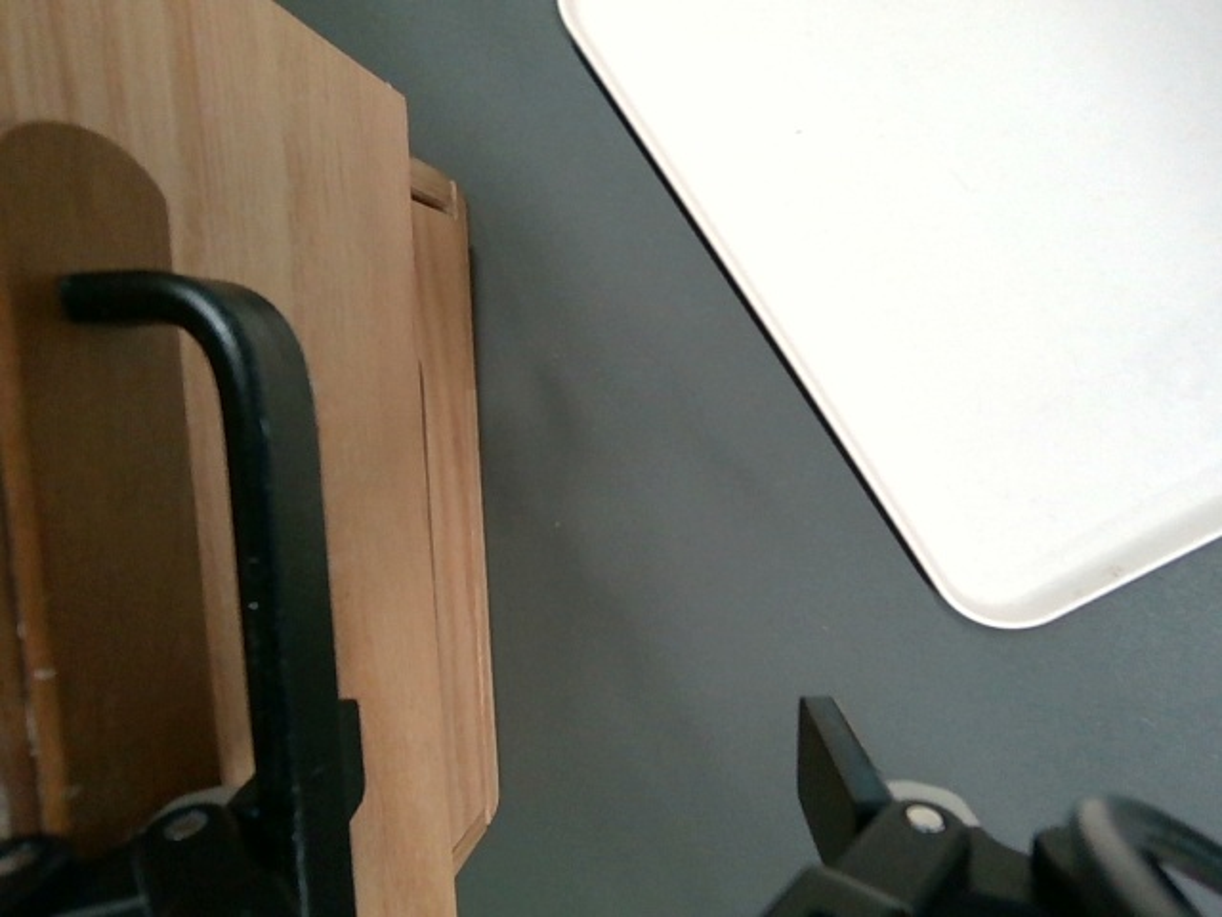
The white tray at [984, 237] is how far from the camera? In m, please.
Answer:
Close to 0.325 metres.
